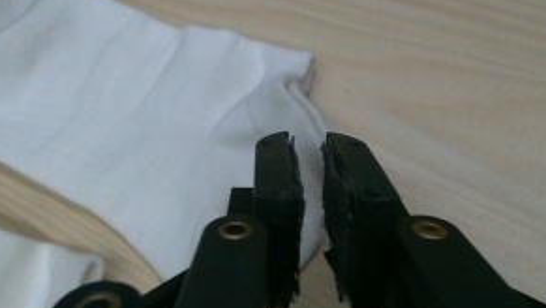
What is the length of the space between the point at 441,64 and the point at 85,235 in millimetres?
137

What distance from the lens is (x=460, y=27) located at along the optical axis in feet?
0.506

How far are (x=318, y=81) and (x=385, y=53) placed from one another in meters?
0.028

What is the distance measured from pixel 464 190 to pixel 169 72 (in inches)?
4.45

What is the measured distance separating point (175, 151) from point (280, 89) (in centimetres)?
4.3

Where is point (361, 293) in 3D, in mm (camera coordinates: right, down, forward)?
(16, 25, 74)

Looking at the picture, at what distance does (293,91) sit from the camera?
0.450 feet

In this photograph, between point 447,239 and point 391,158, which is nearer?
point 447,239

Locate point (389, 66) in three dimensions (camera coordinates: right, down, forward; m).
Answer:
(0.043, -0.032, 0.150)

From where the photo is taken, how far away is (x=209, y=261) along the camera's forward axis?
6.2cm

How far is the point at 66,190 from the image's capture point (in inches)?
5.59

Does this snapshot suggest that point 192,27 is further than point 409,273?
Yes

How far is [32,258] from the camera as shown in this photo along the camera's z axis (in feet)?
0.420

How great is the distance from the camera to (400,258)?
0.066 metres

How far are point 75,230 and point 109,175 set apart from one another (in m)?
0.021

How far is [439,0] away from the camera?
6.36 inches

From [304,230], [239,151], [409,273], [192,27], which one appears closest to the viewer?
[409,273]

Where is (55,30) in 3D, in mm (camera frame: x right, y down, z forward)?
(-95, -54, 175)

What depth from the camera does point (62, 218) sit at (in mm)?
137

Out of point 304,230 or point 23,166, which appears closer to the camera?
point 304,230

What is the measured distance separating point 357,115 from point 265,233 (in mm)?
84

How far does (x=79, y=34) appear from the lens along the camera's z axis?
17.4 centimetres

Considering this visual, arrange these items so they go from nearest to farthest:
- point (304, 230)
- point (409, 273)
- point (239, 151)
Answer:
point (409, 273) → point (304, 230) → point (239, 151)
